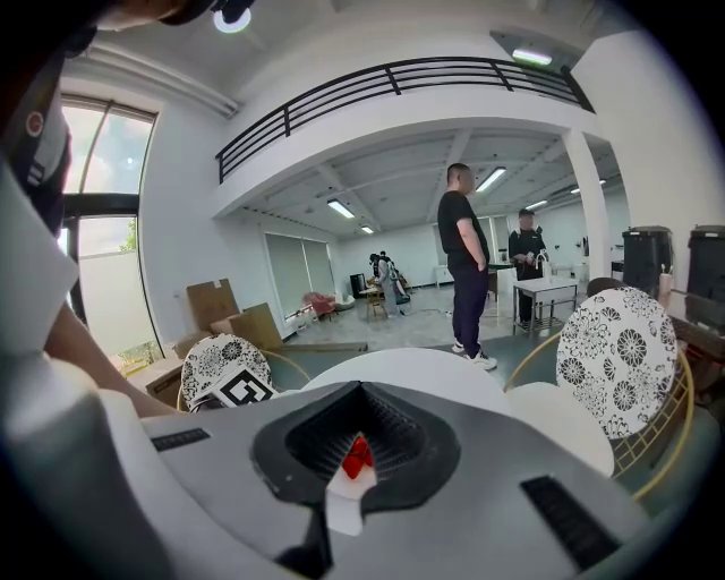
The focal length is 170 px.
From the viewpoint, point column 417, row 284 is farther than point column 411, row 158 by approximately 3.42 meters.
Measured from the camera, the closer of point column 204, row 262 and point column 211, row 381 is point column 211, row 381.
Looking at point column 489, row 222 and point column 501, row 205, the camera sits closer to point column 501, row 205.
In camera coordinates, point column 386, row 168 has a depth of 2.40 meters.
